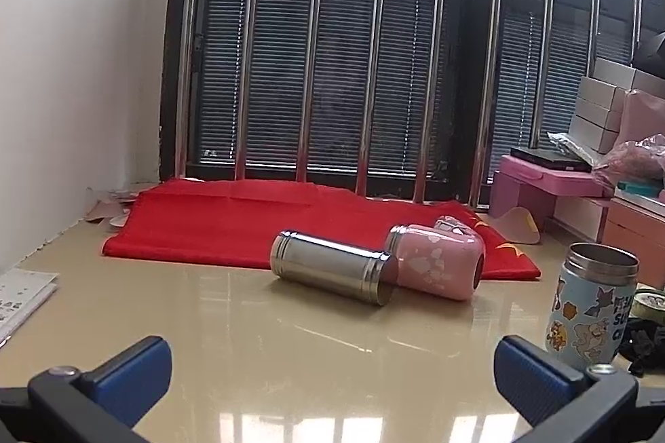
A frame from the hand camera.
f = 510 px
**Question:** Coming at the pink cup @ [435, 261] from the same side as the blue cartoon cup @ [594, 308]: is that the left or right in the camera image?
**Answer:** right

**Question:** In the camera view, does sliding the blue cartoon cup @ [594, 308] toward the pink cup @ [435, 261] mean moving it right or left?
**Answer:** left

